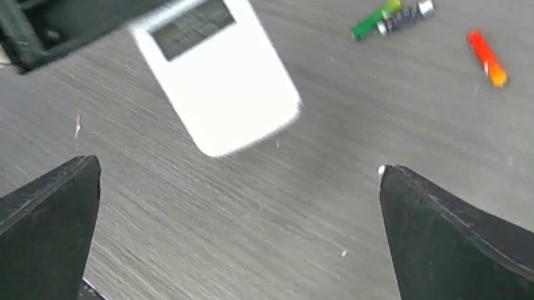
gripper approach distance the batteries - 6.8 inches.
